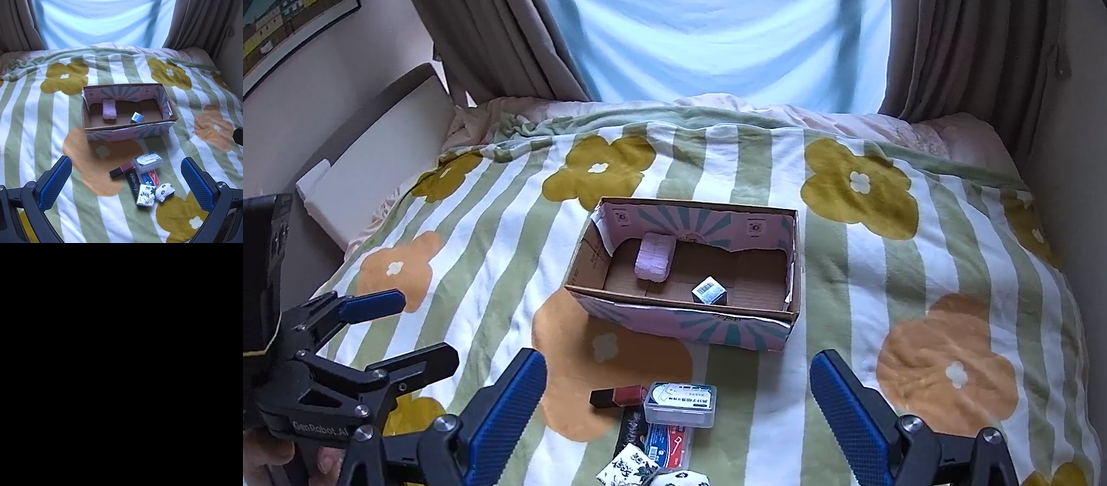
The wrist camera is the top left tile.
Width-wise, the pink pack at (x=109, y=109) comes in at 2.0 inches.
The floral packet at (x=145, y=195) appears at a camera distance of 12.6 inches.
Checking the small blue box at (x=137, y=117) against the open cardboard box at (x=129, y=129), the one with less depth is the open cardboard box.
